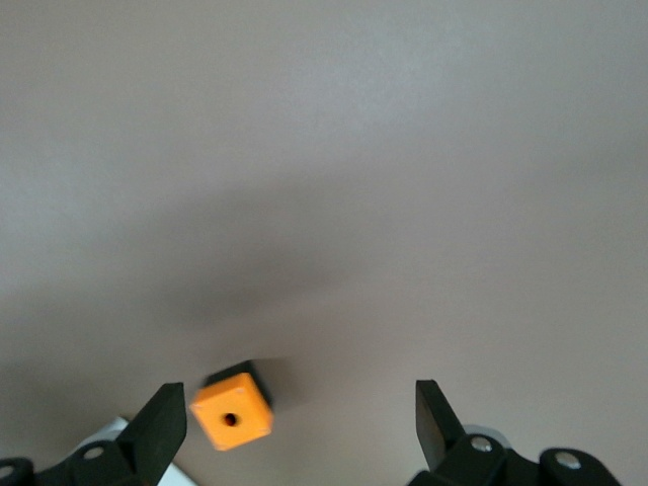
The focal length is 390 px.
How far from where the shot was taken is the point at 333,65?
43.9 cm

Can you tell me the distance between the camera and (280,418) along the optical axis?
57.0 cm

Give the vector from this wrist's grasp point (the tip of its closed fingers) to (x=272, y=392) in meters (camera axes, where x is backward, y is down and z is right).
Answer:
(-0.394, 0.151, -0.066)

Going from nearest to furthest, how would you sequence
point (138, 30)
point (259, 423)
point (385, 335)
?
point (138, 30)
point (259, 423)
point (385, 335)

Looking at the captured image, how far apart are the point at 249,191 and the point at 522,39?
14.03 inches

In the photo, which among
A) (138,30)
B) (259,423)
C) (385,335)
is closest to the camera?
(138,30)

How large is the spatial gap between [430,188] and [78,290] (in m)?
0.473

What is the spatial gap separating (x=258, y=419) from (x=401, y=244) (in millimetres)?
287

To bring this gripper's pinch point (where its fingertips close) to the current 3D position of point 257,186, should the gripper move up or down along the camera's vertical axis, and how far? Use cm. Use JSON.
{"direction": "up", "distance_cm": 13.0}

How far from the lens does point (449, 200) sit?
48.3 centimetres

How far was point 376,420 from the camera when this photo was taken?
573mm

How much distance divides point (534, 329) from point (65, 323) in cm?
63.7

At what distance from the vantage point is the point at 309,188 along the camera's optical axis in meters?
0.478

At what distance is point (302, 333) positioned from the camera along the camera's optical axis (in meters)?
0.532

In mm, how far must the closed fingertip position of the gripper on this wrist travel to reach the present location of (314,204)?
338

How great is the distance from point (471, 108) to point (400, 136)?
0.087m

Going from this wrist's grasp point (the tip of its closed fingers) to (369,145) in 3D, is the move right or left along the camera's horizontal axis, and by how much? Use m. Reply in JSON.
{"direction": "right", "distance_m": 0.061}

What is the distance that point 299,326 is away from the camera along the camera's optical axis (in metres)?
0.529

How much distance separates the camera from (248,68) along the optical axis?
43.9cm

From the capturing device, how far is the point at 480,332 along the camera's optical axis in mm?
534

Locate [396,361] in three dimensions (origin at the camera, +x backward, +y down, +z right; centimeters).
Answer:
(-54.6, 16.4, 9.7)

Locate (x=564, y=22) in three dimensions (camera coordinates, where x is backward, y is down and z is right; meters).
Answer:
(-0.428, -0.245, 0.263)

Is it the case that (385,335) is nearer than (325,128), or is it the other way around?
(325,128)

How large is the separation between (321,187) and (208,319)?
233 millimetres

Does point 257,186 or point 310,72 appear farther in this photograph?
point 257,186

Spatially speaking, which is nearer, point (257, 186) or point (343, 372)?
point (257, 186)

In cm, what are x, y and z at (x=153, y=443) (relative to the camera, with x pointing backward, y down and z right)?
(-12.3, 6.3, -5.5)
